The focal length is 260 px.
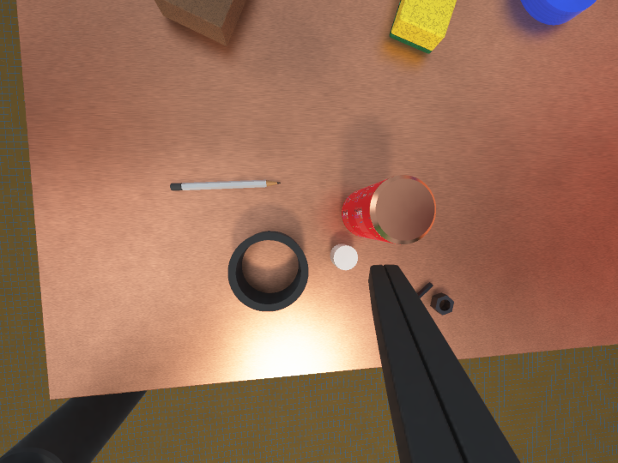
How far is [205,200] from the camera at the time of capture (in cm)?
34.1

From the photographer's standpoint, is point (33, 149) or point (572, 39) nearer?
point (33, 149)

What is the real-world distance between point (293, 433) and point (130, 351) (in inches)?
43.78

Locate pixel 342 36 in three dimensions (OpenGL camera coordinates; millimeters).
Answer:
(44, 263, -351)

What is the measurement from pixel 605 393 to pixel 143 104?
2204 millimetres

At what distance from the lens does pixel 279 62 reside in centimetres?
34.4

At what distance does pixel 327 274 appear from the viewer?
363mm

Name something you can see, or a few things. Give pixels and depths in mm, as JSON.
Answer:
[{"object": "pencil", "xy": [221, 184], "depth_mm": 334}, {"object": "sponge", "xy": [421, 22], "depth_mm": 327}, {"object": "cap", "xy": [343, 256], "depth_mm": 339}, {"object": "nut", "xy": [445, 307], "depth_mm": 378}, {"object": "can", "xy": [390, 210], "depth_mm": 242}]

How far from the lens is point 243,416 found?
112.7 cm

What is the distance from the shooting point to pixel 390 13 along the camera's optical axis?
0.357m

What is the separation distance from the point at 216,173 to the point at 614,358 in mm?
2056

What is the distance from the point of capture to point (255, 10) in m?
0.338

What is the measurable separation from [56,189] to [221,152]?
204 mm

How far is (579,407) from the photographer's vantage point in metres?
1.308

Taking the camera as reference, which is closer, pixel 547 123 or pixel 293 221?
pixel 293 221

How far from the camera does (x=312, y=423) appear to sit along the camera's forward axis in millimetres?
1161

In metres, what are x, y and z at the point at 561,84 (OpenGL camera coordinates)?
(0.377, 0.219, -0.389)

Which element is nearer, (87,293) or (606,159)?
(87,293)
